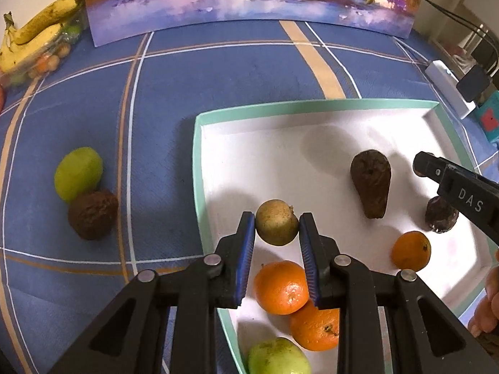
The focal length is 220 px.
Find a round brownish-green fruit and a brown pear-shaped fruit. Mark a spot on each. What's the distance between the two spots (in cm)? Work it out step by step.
Round brownish-green fruit: at (276, 218), depth ≈ 11.5 cm
Brown pear-shaped fruit: at (371, 181), depth ≈ 15.8 cm
Offset in the image plane ≈ 7.5 cm
Depth offset = 15.8 - 11.5 = 4.3 cm
Straight-line distance = √(offset in the image plane² + depth offset²) = √(7.5² + 4.3²) = 8.6 cm
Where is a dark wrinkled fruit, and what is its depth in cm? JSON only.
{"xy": [441, 216], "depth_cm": 15.1}
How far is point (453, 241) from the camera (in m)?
0.170
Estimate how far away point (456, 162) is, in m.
0.210
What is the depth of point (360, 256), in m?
0.153
